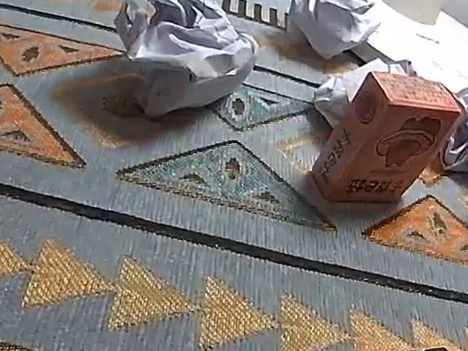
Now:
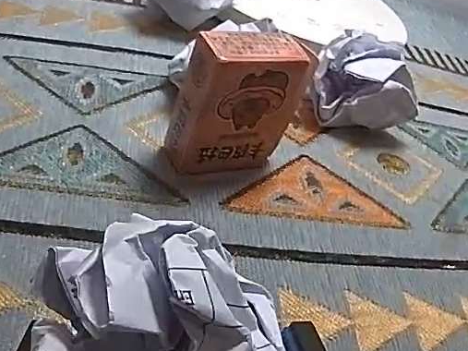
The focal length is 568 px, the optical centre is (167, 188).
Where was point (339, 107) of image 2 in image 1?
[463, 154]
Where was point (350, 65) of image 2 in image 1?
out of view
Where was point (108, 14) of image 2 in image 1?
[250, 31]
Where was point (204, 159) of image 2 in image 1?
[352, 189]
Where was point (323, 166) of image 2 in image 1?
[446, 208]
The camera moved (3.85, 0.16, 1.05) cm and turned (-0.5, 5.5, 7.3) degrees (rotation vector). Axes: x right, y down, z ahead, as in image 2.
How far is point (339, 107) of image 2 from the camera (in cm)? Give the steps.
Same point in image 1: (463, 154)
Lens distortion: too large to triangulate
Depth by eye ≈ 26.2 cm
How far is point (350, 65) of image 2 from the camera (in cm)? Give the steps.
Same point in image 1: out of view, so can't triangulate
Depth by eye ≈ 25.7 cm
